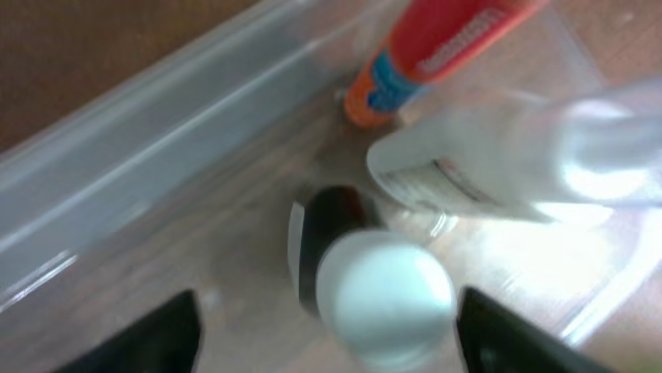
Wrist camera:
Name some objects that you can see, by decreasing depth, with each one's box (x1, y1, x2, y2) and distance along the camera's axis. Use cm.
- red orange tube: [343, 0, 547, 127], 10.6 cm
- clear plastic bottle: [367, 79, 662, 222], 7.4 cm

